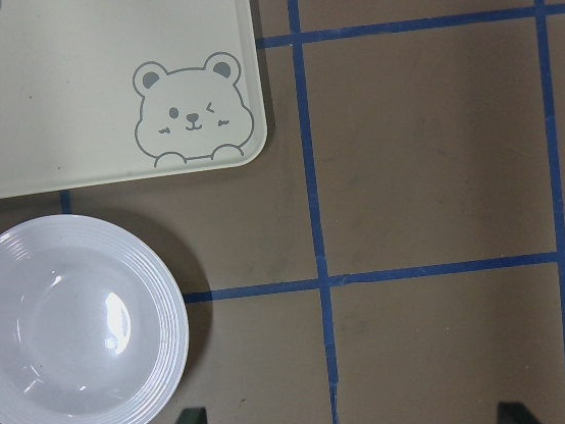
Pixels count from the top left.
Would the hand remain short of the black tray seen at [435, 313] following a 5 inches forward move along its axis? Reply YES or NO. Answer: I don't see a black tray.
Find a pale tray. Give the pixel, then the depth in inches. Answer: [88, 101], 18.1 inches
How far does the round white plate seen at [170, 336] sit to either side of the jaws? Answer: 5.9 inches left
